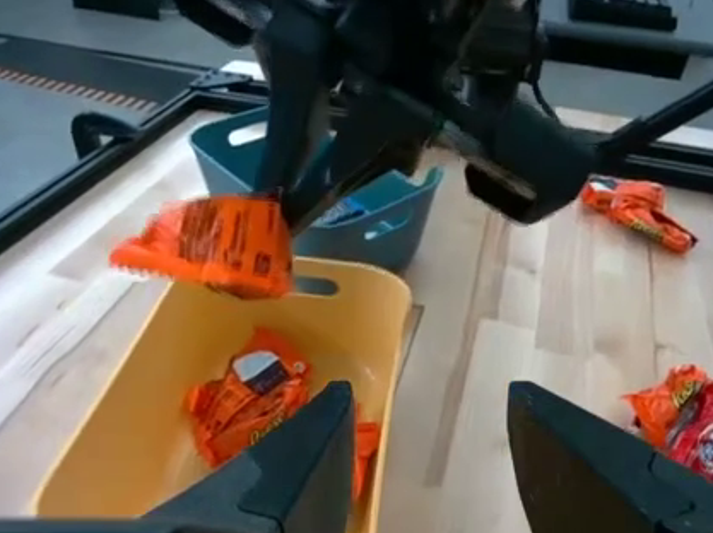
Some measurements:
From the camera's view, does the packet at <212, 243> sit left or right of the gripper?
left
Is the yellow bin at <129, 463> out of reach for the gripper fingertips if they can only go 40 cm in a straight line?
No.
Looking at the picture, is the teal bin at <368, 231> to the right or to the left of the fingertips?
left
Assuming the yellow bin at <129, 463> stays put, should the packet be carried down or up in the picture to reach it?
down
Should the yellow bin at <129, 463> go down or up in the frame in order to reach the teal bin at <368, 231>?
up
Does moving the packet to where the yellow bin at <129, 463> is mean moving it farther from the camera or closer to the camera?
farther
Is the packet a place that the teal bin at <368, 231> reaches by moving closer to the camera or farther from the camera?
closer
